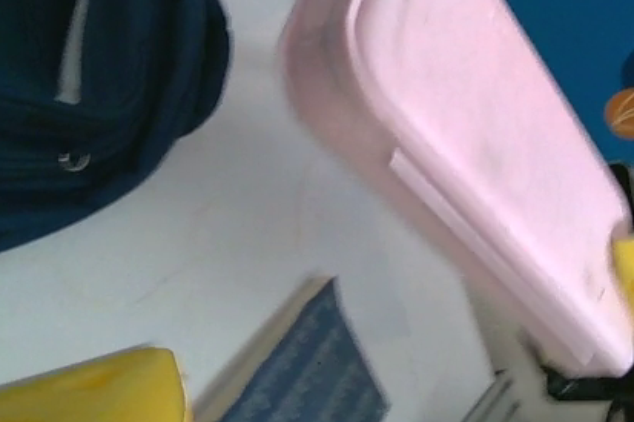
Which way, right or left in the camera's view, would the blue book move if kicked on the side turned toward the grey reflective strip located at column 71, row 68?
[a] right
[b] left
a
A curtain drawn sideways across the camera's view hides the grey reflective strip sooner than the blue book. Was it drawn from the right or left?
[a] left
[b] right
a
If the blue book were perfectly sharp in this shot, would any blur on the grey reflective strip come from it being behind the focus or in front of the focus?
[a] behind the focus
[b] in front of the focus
b
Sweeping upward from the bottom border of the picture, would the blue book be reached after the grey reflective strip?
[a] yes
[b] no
b
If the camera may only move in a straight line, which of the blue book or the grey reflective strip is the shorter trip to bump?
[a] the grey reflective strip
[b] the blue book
a
